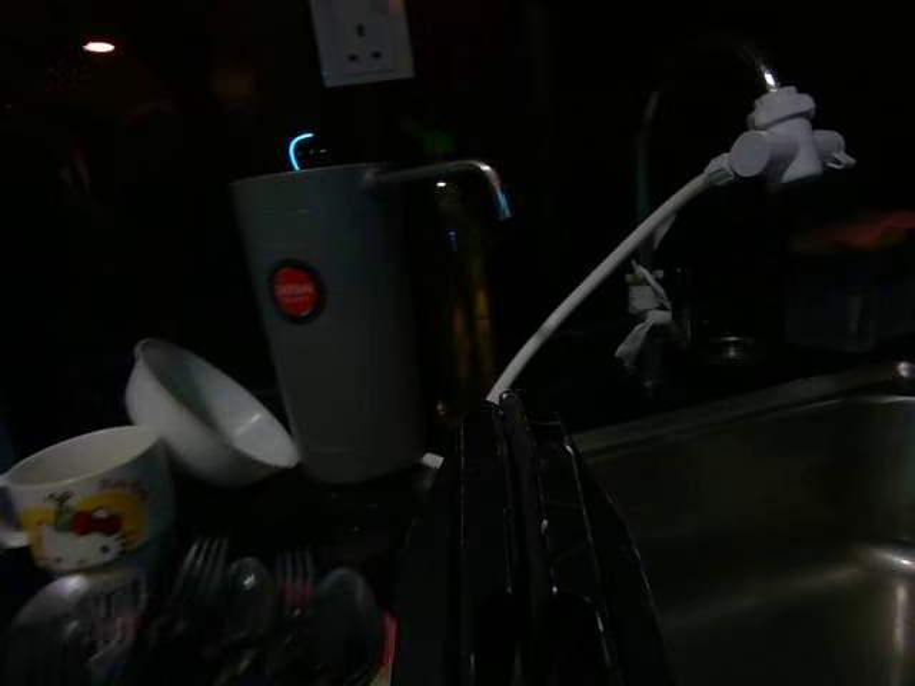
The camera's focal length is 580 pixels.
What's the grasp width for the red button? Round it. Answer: 3 centimeters.
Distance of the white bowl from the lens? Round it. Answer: 41 centimeters.
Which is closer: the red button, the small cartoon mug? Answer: The small cartoon mug.
